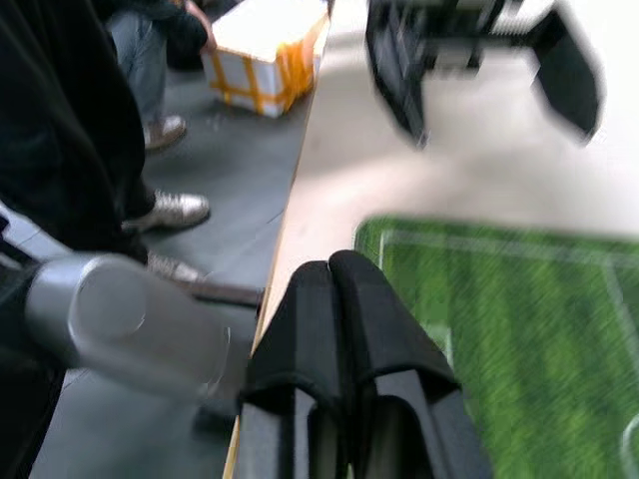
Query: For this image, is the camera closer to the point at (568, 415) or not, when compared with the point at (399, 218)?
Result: yes
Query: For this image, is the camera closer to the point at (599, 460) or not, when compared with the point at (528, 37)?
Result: yes
